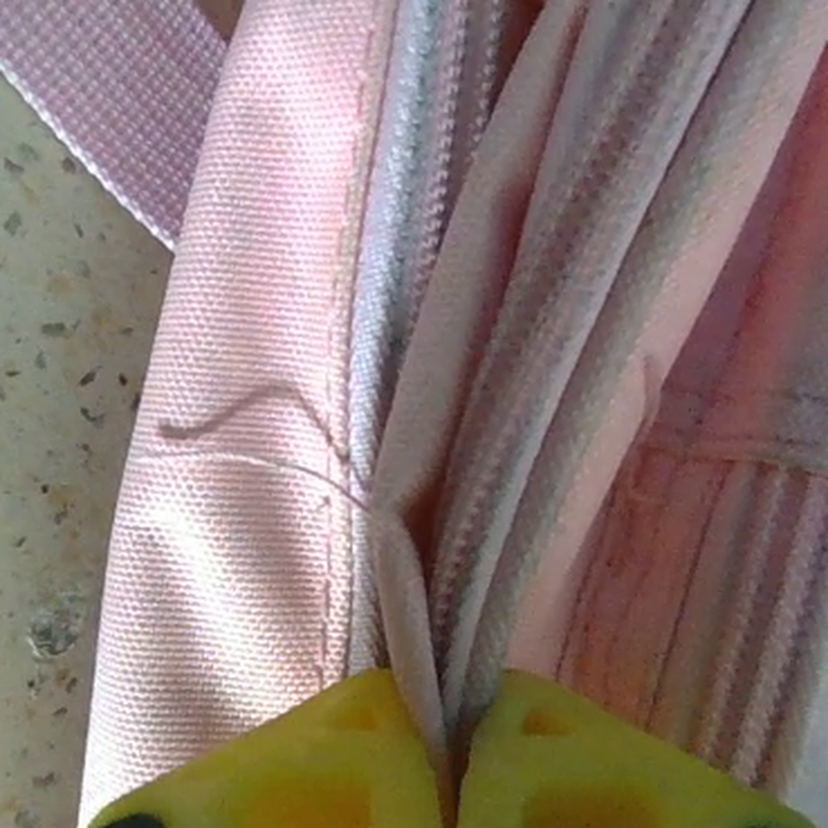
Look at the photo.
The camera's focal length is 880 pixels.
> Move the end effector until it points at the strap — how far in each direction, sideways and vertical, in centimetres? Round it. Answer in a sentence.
Correction is 5 cm to the left and 6 cm up.
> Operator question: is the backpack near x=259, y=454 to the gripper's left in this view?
Yes
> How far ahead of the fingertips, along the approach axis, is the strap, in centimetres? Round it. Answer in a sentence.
I'd say 4 cm.
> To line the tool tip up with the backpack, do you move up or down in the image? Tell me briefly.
Up, toward the backpack.
